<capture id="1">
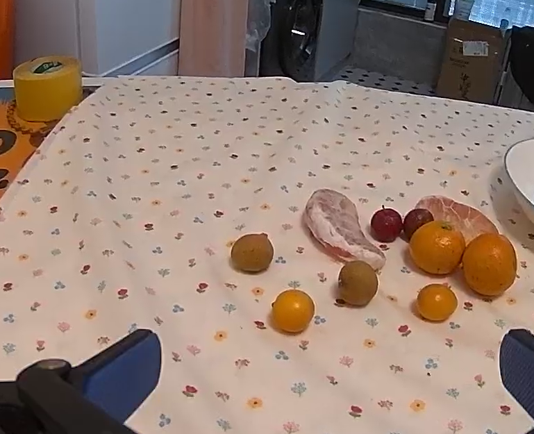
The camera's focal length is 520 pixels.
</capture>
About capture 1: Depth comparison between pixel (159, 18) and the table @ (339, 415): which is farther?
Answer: Pixel (159, 18)
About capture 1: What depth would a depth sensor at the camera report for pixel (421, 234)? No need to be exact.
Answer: 35cm
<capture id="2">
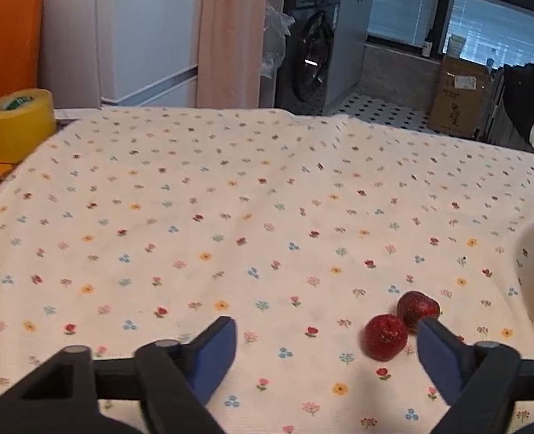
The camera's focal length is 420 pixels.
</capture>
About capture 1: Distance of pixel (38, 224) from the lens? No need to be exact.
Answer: 37cm
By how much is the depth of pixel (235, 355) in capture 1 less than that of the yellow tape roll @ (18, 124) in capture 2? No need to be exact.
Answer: 6cm
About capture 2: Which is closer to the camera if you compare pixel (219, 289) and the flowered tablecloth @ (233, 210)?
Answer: Pixel (219, 289)
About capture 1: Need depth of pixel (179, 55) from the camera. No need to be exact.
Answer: 129cm
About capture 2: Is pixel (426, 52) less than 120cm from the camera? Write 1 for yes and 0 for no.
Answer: 0
